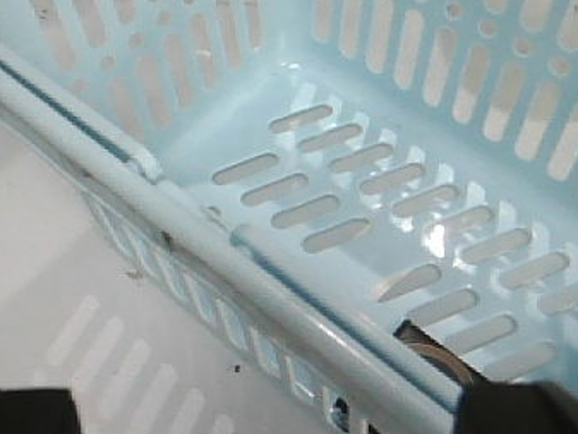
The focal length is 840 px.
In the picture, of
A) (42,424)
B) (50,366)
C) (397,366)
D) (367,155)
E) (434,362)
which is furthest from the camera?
(367,155)

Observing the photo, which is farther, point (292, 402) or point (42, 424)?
point (292, 402)

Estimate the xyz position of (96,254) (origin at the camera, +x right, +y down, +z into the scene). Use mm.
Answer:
(-102, 20, 444)

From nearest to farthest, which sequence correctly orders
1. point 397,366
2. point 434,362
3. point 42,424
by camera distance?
point 42,424
point 397,366
point 434,362

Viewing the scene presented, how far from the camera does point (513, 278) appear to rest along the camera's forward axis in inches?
16.75

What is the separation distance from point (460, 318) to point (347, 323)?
20.8 cm

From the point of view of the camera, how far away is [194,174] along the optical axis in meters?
0.46

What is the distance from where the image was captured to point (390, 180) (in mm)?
459

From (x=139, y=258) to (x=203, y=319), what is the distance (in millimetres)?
43

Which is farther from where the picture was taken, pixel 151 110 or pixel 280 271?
pixel 151 110

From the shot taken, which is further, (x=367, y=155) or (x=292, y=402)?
(x=367, y=155)

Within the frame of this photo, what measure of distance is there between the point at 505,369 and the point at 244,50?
0.720 feet

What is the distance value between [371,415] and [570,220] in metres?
0.26

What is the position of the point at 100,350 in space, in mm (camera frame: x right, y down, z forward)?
(-94, 66, 415)

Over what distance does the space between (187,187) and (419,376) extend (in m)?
0.27

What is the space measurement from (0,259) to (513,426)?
387 millimetres

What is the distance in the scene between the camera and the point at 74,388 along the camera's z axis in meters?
0.41

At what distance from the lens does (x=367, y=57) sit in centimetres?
46.5

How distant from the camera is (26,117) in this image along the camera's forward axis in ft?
0.85

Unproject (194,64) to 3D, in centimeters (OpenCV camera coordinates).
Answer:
(-5.0, -8.1, 44.5)

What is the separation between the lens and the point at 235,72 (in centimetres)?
47.7

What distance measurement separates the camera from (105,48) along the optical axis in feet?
1.26

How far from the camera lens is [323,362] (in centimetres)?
21.9
